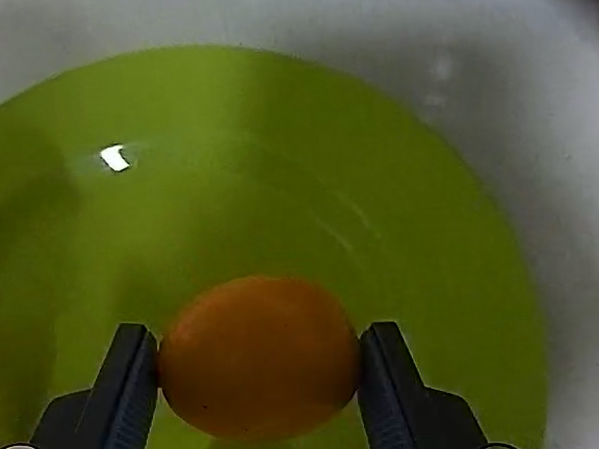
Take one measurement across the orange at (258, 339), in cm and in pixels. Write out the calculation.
Physical size ≈ 3.0 cm
Edge pixels: (258, 276), (258, 441)
Size in the image = 441 − 276 = 165 px
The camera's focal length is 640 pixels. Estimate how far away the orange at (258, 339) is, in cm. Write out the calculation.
Depth = focal length × physical size ÷ size in the image = 640 × 3.0 ÷ 165 = 11.6 cm
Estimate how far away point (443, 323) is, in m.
0.171
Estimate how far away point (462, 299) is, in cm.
17.1
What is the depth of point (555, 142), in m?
0.213
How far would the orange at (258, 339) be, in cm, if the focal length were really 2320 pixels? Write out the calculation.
Depth = focal length × physical size ÷ size in the image = 2320 × 3.0 ÷ 165 = 42.2 cm
